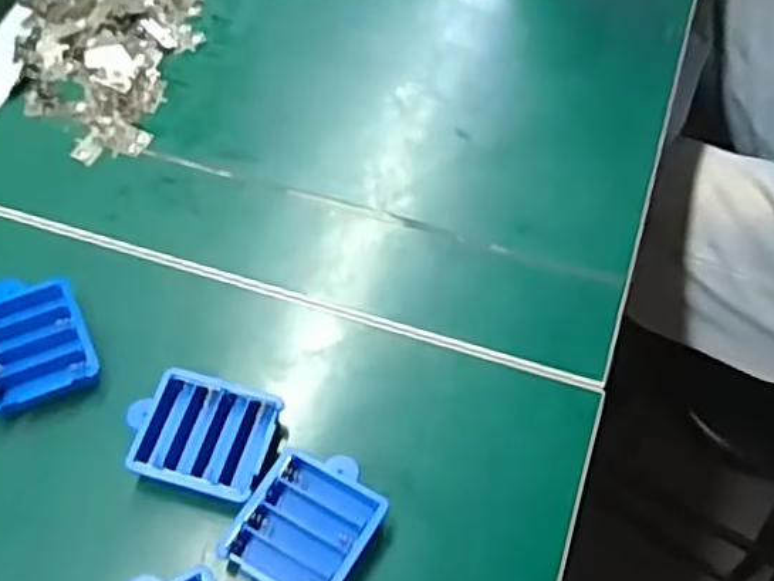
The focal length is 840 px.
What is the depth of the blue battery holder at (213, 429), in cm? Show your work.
Edges: (129, 411), (272, 453)
Actual span: about 8.3 cm
Span in the image = sqrt((272 - 129)^2 + (453 - 411)^2) = 149 px
Depth = focal length * actual span / span in the image = 840 * 8.3 / 149 = 46.8 cm
